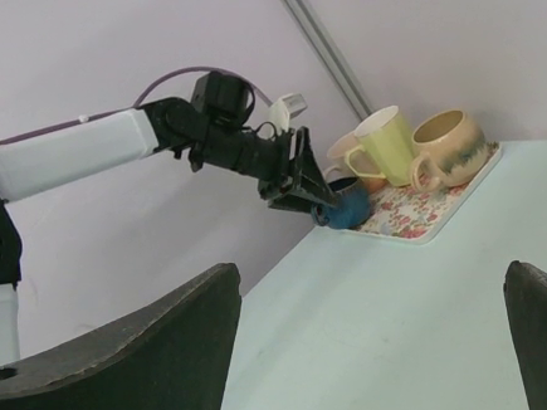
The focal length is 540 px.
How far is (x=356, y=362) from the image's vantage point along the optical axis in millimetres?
596

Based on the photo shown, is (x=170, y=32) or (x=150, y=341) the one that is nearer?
(x=150, y=341)

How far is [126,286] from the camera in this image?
910 mm

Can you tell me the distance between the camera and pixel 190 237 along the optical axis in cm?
94.5

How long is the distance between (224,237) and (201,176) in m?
0.111

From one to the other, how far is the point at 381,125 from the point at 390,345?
0.365m

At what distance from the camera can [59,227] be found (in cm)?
86.5

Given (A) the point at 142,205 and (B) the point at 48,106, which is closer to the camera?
(B) the point at 48,106

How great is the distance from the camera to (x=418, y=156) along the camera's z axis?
75.7 centimetres

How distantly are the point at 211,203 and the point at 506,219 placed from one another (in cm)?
50.7

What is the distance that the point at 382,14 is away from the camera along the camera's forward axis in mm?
819

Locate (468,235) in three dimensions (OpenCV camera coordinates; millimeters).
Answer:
(244, 38, 647)

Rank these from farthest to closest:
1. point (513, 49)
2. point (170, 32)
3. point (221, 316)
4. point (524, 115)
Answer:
point (170, 32) > point (524, 115) > point (513, 49) > point (221, 316)

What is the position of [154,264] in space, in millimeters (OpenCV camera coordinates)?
(-187, 97, 925)

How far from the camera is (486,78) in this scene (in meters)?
0.732

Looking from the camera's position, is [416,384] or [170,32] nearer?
[416,384]

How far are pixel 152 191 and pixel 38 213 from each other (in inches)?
6.34

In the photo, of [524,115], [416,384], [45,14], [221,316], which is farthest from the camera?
[45,14]

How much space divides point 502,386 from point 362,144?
0.465 meters

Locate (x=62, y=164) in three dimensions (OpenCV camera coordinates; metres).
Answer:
(-0.209, -0.041, 0.595)

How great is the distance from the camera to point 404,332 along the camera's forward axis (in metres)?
0.583

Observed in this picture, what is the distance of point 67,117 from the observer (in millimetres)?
856

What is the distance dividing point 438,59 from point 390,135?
13.4cm
